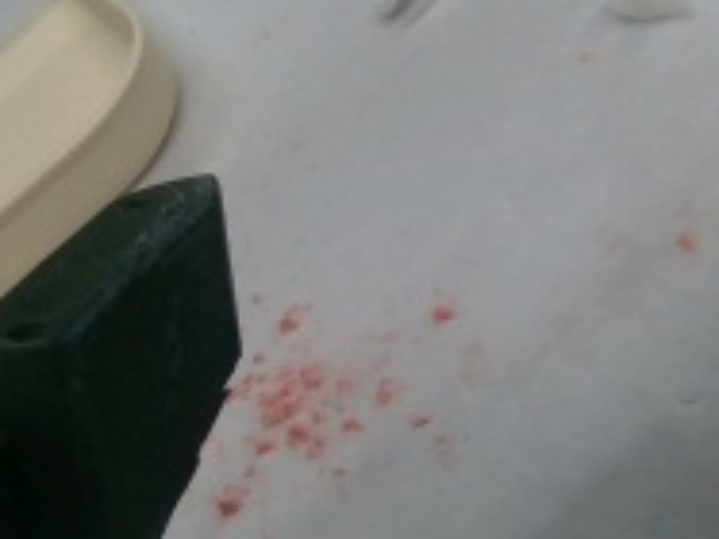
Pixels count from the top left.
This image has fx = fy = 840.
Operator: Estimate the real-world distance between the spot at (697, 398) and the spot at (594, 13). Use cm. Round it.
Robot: Approximately 9 cm.
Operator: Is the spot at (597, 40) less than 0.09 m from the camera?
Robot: no
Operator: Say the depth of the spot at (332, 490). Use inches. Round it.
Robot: It's roughly 6 in from the lens.
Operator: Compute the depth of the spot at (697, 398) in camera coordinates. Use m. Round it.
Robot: Estimated at 0.13 m.
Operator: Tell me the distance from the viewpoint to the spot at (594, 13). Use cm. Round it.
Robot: I'd say 18 cm.
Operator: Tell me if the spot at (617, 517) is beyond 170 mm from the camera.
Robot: no
